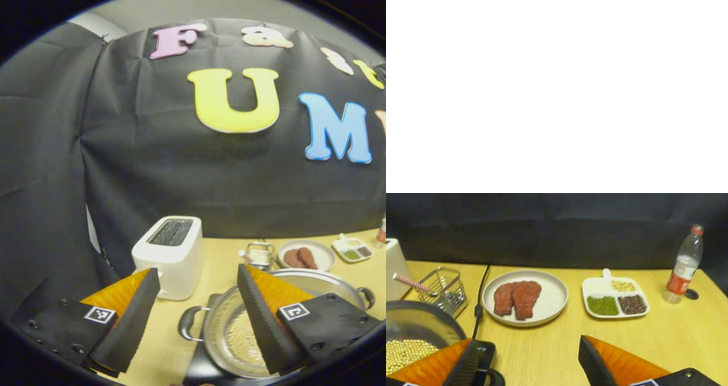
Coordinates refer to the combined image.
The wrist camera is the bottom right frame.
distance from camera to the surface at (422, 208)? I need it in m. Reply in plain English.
Along the camera's viewing axis, the surface at (422, 208) is 0.458 meters out.
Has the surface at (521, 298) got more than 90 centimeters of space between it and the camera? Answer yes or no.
No.
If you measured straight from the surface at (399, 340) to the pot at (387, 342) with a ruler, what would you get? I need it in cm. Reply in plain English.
The surface at (399, 340) and the pot at (387, 342) are 2.7 centimeters apart.
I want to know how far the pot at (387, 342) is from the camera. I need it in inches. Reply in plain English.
The distance between the lens and the pot at (387, 342) is 10.4 inches.
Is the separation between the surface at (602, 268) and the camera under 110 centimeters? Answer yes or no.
Yes.
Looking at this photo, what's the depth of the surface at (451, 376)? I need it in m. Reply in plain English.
Measured from the camera, the surface at (451, 376) is 0.090 meters away.
